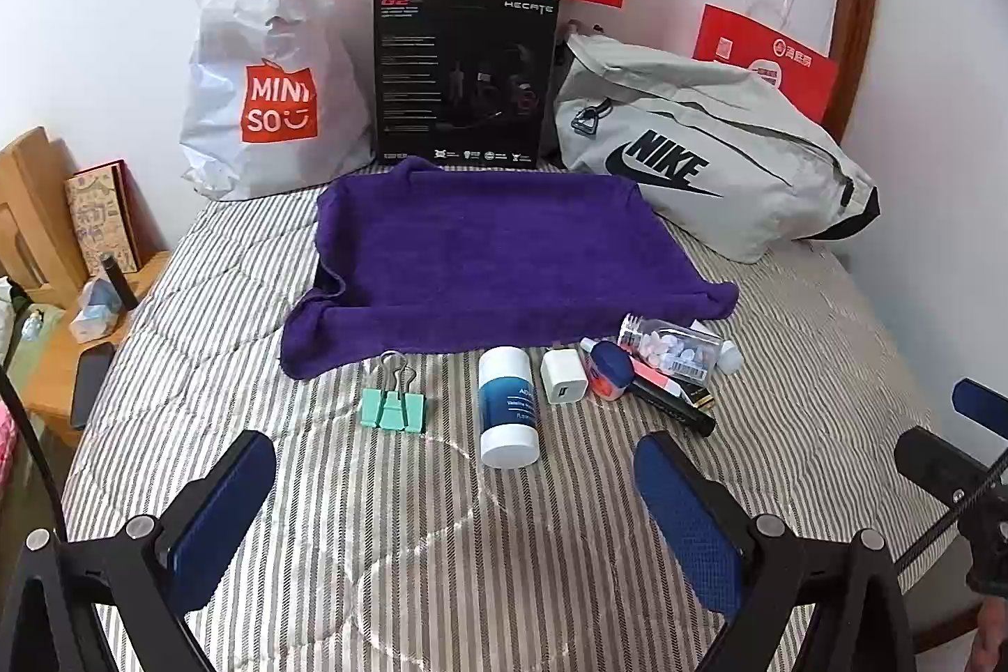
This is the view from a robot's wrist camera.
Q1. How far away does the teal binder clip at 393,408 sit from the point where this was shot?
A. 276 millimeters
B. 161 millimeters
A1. A

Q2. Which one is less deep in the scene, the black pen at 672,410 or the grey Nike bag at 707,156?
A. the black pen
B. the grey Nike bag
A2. A

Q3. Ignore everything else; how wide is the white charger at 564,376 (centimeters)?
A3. 3.0 centimeters

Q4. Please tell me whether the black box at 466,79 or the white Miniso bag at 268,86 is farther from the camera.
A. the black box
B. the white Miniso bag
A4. A

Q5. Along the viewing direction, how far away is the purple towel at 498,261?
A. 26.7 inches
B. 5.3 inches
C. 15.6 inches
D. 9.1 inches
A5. C

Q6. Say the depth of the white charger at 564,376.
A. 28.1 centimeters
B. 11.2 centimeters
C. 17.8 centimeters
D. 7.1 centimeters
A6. A

